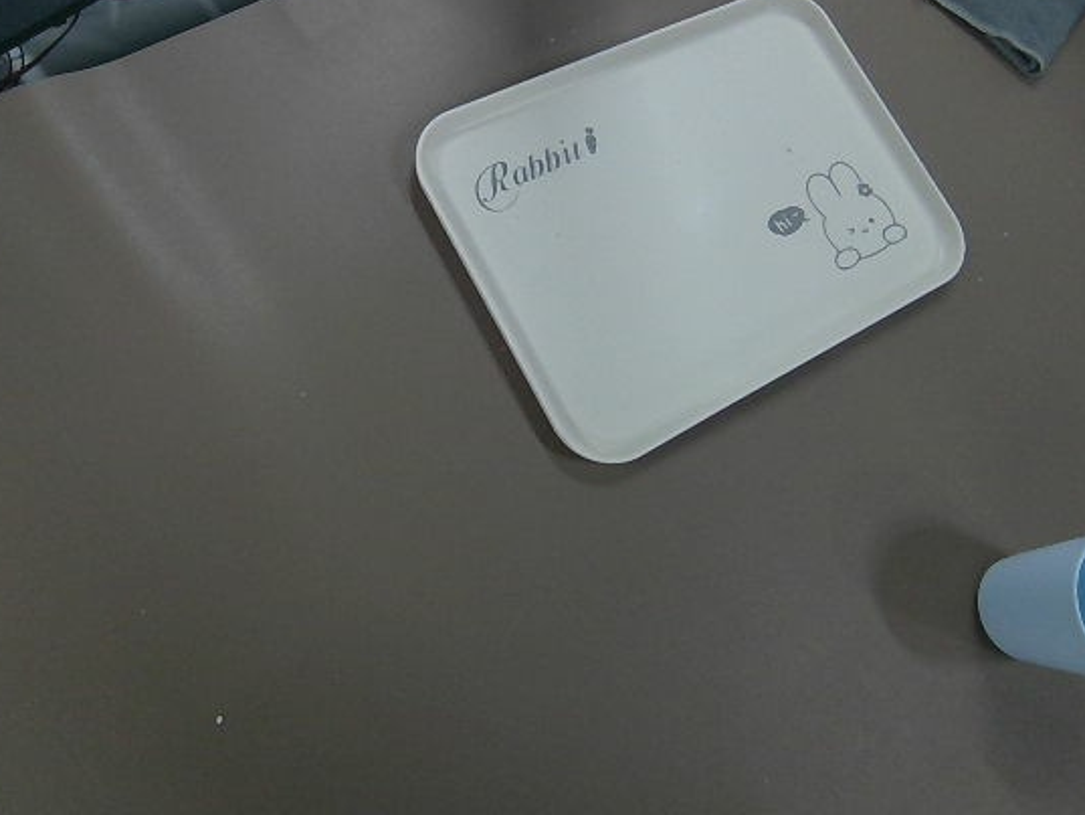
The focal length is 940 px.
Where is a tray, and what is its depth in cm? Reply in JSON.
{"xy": [677, 213], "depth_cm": 56.1}
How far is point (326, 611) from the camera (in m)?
0.452
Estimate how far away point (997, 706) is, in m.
0.518
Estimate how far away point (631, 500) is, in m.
0.503
